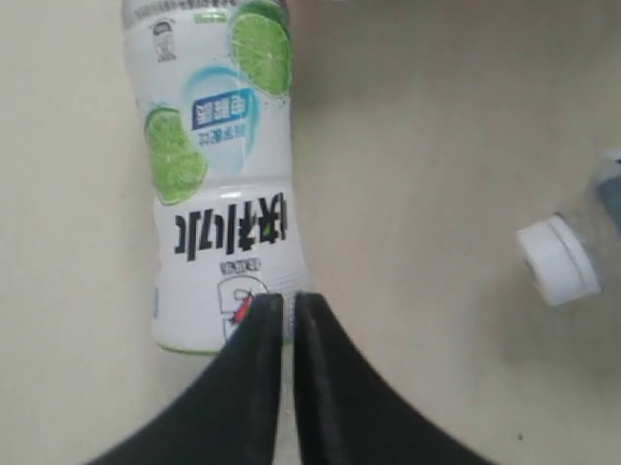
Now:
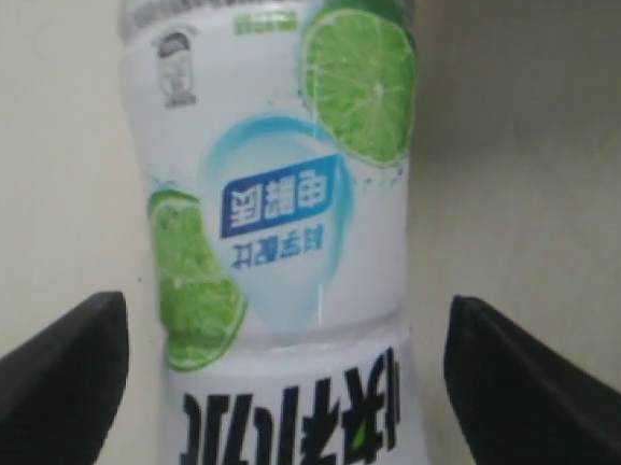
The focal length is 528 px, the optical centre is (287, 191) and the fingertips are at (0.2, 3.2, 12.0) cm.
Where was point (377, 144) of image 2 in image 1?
[270, 85]
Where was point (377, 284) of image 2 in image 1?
[273, 158]
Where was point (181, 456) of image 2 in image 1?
[175, 248]
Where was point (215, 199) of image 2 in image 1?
[188, 110]
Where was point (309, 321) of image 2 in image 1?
[240, 172]
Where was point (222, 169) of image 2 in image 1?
[191, 94]
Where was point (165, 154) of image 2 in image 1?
[158, 87]
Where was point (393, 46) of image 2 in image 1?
[276, 34]
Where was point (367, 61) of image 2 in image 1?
[262, 41]
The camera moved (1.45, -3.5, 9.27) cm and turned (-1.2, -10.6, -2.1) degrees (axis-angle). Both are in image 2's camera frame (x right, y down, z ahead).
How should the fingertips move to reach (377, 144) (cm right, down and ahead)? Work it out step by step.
Same point in image 1: (270, 85)
Lens distortion: small
With the camera's turn undone = (270, 85) rotated by (1.2, 10.6, 2.1) degrees = (373, 73)
Disparity in y = 73 - 144 = -71 px
Pixels from centre = 73 - 191 = -118 px
Depth = (focal length × move down - pixels from centre × move ahead) / disparity = (528 × (-3.5) - (-118) × 9.27) / (-71) = (-1848 - (-1093.86)) / (-71) = -754.14 / (-71) = 10.6 cm
Right of the camera = (x - centre x) × depth / focal length = (377 - 287) × 10.6 / 528 = 1.8 cm
Down from the camera = (y - centre y) × depth / focal length = (144 - 191) × 10.6 / 528 = -0.9 cm
Offset = (right, down, depth) - fingertips = (1.8, -0.9, 10.6) - (0.2, 3.2, 12.0) = (1.6, -4.1, -1.4) cm
Between the fingers? no
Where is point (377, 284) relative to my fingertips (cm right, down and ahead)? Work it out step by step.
Same point in image 1: (273, 158)
Lens distortion: small
With the camera's turn undone = (273, 158) rotated by (1.2, 10.6, 2.1) degrees = (373, 148)
Disparity in y = 148 - 284 = -136 px
Pixels from centre = 148 - 191 = -43 px
Depth = (focal length × move down - pixels from centre × move ahead) / disparity = (528 × (-3.5) - (-43) × 9.27) / (-136) = (-1848 - (-398.61)) / (-136) = -1449.39 / (-136) = 10.7 cm
Right of the camera = (x - centre x) × depth / focal length = (377 - 287) × 10.7 / 528 = 1.8 cm
Down from the camera = (y - centre y) × depth / focal length = (284 - 191) × 10.7 / 528 = 1.9 cm
Offset = (right, down, depth) - fingertips = (1.8, 1.9, 10.7) - (0.2, 3.2, 12.0) = (1.6, -1.3, -1.3) cm
Between the fingers? maybe
